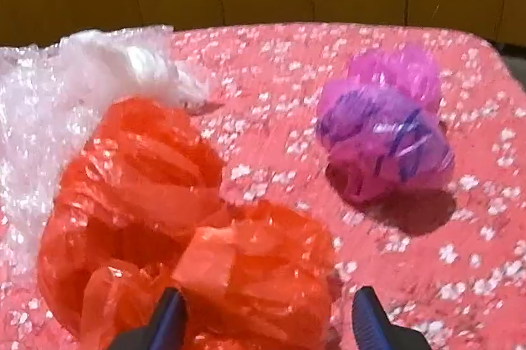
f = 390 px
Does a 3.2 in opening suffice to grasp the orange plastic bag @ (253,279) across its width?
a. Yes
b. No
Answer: a
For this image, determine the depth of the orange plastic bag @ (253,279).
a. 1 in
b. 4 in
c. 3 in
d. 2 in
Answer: b
